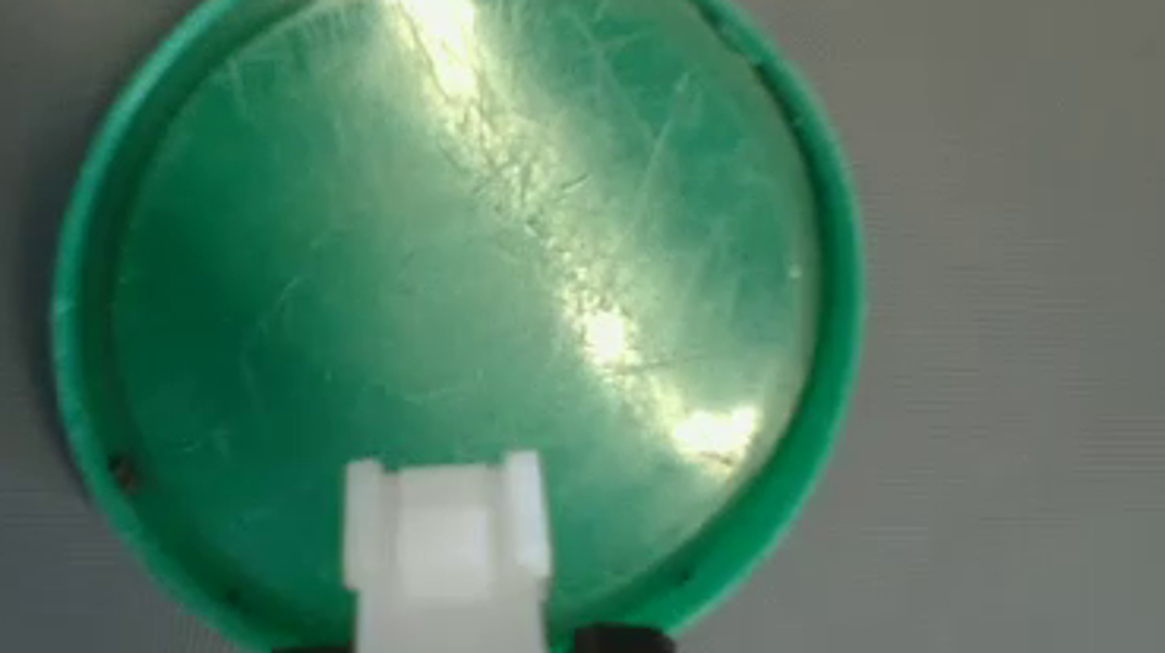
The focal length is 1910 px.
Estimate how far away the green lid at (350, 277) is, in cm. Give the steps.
Actual size: about 8.5 cm
Opposite edges: (54, 284), (856, 266)
Apparent size = sqrt((856 - 54)^2 + (284 - 266)^2) = 802 px
Depth = focal length * actual size / apparent size = 1910 * 8.5 / 802 = 20.2 cm
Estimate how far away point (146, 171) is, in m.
0.196
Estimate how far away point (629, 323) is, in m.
0.207
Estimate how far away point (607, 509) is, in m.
0.211
